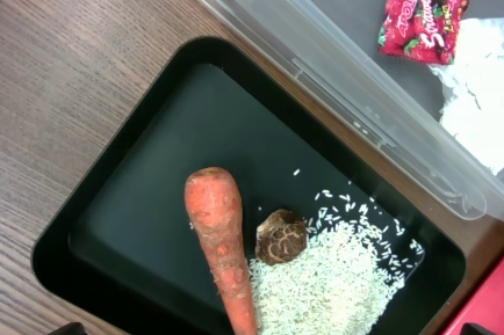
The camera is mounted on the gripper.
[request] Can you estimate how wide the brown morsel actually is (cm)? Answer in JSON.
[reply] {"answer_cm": 3.7}
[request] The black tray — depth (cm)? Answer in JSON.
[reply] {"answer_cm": 26.9}
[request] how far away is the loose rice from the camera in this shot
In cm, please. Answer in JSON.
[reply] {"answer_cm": 31.5}
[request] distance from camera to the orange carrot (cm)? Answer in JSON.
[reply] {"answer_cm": 25.9}
